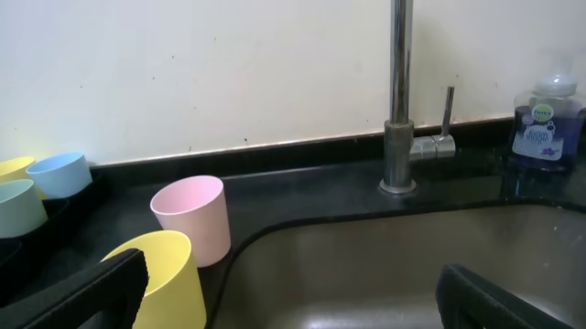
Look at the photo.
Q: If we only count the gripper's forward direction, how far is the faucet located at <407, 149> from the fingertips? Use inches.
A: 11.3 in from the fingertips.
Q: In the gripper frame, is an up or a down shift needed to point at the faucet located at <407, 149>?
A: Move down.
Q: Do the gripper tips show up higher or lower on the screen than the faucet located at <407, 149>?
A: The gripper tips are lower in the frame.
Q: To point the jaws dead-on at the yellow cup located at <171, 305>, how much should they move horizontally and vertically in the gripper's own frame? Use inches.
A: You'd move 3.4 in left and 4.4 in down.
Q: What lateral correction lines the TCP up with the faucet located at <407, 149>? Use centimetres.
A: 14.5 cm right or so.
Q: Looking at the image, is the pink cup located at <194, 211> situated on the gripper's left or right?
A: I'm going with left.
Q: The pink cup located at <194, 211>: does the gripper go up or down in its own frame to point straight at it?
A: It's down.
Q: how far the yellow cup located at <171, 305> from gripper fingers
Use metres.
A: I estimate 0.158 m.
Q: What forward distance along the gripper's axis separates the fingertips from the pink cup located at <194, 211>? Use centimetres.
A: Estimated 16.7 cm.
